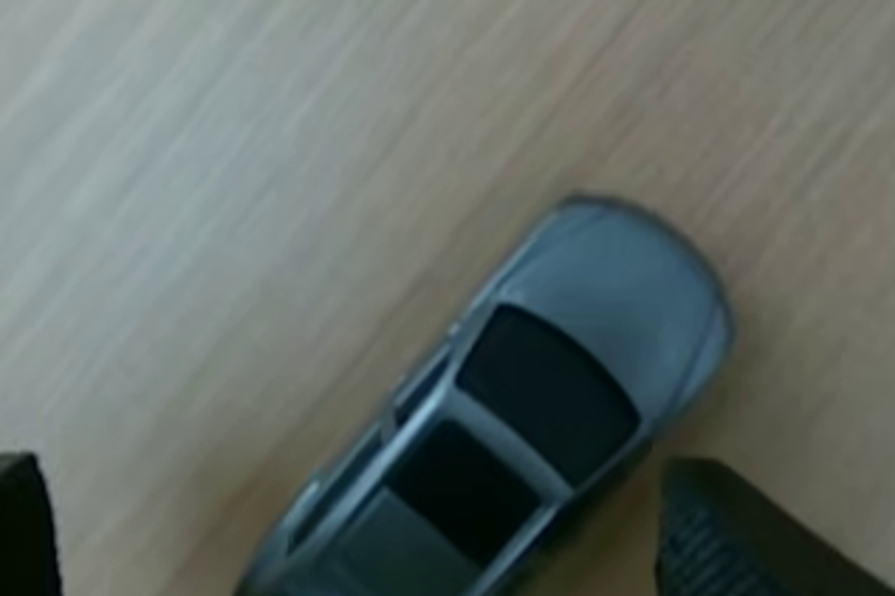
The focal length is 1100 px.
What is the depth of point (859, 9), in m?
0.138
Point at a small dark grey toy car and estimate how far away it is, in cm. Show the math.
Pixel: (599, 331)
Edge pixels: (399, 385), (564, 530)
Size in the image = sqrt((564 - 399)^2 + (530 - 385)^2) = 220 px
Actual size ≈ 2.4 cm
Depth = focal length * actual size / size in the image = 1100 * 2.4 / 220 = 12.0 cm
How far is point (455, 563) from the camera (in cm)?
11.5
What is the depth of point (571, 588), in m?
0.134
